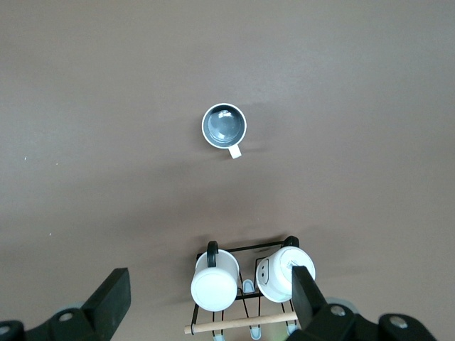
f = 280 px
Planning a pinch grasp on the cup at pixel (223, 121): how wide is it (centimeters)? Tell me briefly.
The cup at pixel (223, 121): about 8.5 centimeters.
